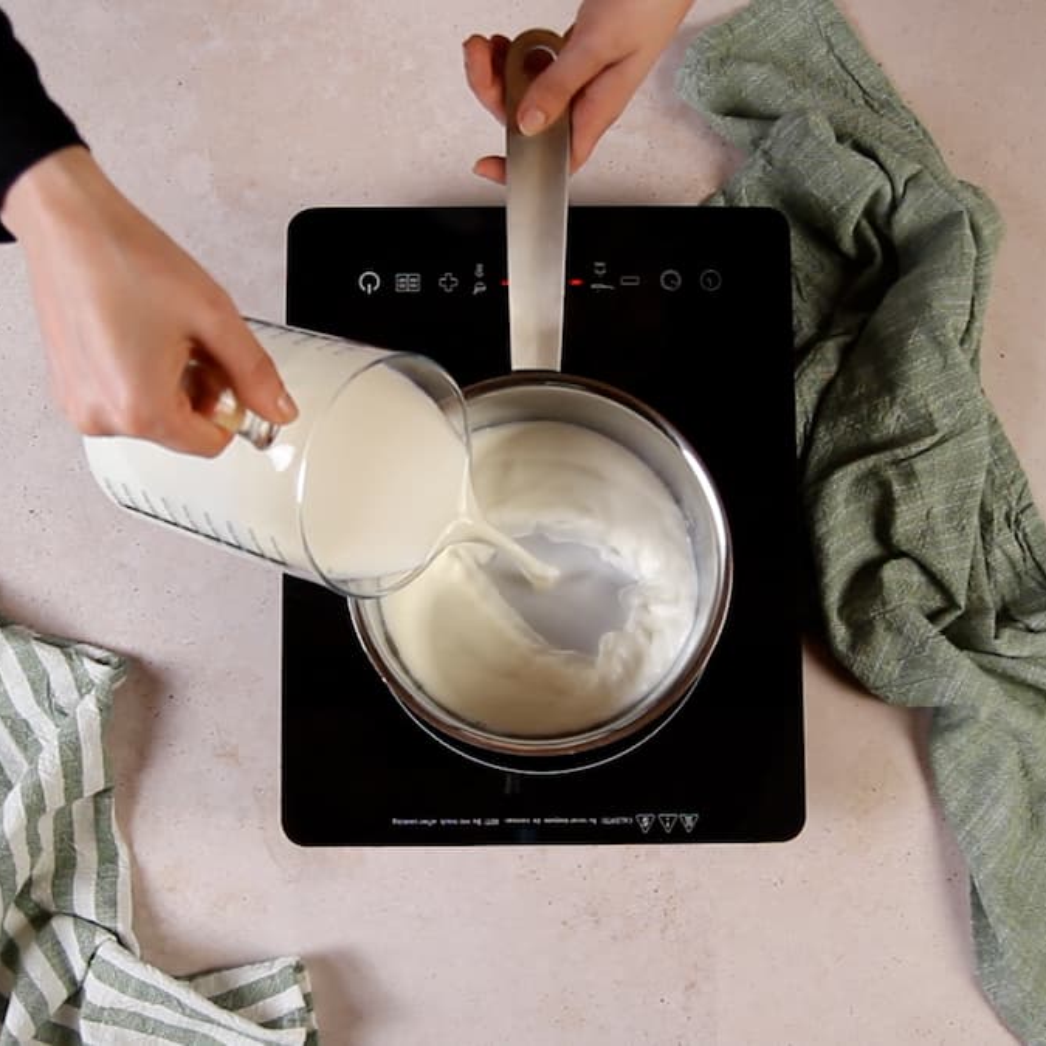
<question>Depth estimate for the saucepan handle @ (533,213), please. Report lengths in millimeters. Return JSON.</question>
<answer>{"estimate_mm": 905}</answer>
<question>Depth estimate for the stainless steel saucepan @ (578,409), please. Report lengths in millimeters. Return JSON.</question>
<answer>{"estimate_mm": 958}</answer>
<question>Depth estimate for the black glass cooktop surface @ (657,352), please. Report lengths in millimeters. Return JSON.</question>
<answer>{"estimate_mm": 1044}</answer>
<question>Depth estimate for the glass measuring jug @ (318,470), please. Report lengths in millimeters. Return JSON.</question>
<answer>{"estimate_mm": 796}</answer>
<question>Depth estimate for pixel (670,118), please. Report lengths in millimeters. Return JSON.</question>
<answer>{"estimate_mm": 1114}</answer>
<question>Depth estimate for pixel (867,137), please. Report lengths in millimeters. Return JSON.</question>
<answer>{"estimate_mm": 1073}</answer>
